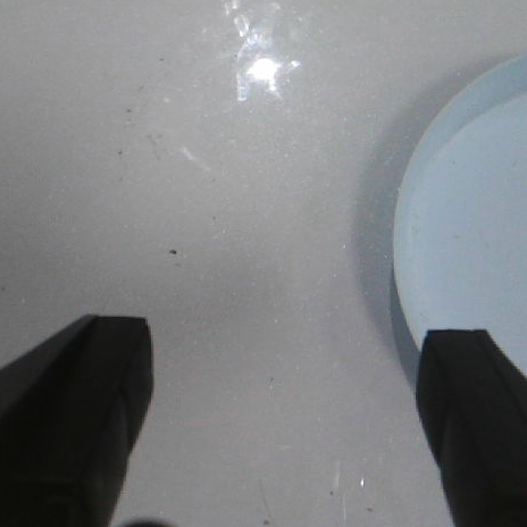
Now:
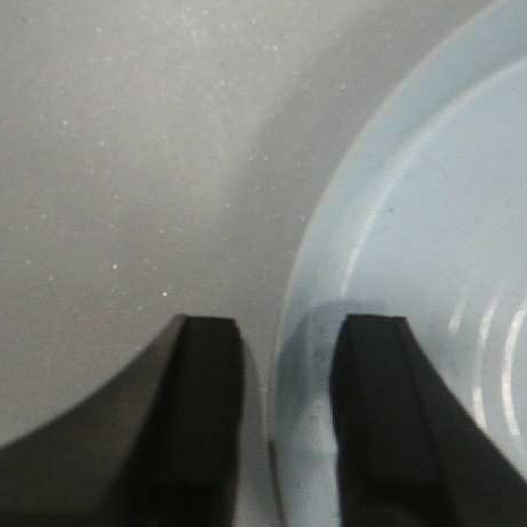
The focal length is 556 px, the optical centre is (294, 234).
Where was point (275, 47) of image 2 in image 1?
[393, 92]
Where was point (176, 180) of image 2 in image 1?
[342, 147]
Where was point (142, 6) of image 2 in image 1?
[333, 73]
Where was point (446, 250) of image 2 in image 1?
[476, 187]
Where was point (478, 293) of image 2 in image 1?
[492, 210]
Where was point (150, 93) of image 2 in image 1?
[333, 109]
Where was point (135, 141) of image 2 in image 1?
[324, 129]
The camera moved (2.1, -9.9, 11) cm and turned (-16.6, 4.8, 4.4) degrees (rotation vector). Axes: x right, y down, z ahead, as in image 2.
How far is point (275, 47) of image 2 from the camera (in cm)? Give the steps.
Match in image 1: (393, 92)
Lens distortion: small
Without the rotation = (393, 92) rotated by (16.6, -4.8, -4.4) degrees = (336, -103)
Parallax in y = -103 - 47 = -150 px
Pixels from centre = -103 - 234 = -337 px
Depth = (focal length * move down - pixels from centre * move ahead) / parallax = (556 * (-9.9) - (-337) * 11) / (-150) = (-5504.4 - (-3707)) / (-150) = -1797.4 / (-150) = 12.0 cm
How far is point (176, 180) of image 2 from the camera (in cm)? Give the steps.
Match in image 1: (342, 147)
Lens distortion: small
Without the rotation = (342, 147) rotated by (16.6, -4.8, -4.4) degrees = (283, -32)
Parallax in y = -32 - 180 = -212 px
Pixels from centre = -32 - 234 = -266 px
Depth = (focal length * move down - pixels from centre * move ahead) / parallax = (556 * (-9.9) - (-266) * 11) / (-212) = (-5504.4 - (-2926)) / (-212) = -2578.4 / (-212) = 12.2 cm
